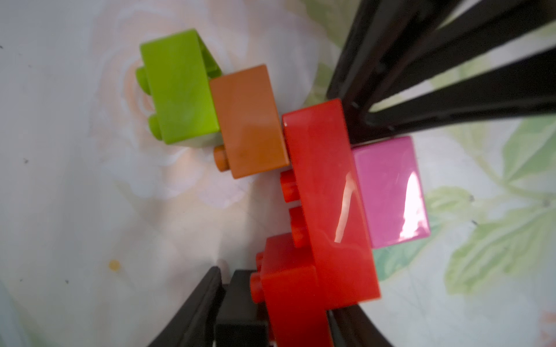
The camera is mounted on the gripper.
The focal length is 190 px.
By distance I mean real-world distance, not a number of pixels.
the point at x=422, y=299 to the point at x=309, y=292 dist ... 7.6 centimeters
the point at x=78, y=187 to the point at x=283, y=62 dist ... 12.5 centimeters
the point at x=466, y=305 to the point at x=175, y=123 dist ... 15.8 centimeters
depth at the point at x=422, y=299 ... 9.9 centimeters
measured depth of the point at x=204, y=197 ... 10.2 centimeters
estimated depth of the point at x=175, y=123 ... 7.0 centimeters
